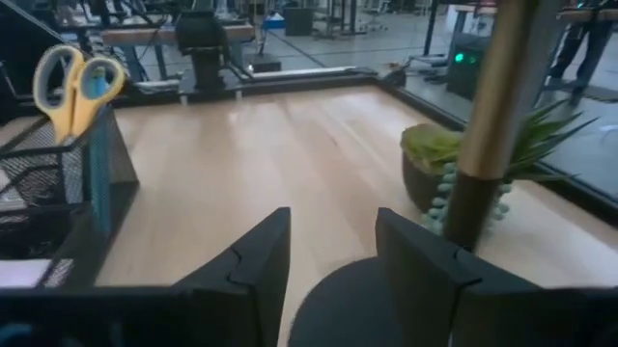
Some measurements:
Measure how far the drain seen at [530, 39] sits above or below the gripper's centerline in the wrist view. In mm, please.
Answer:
I can't spot any drain.
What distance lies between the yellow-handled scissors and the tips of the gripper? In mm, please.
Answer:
326 mm away.
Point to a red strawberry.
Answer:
I don't see any red strawberry in this image.
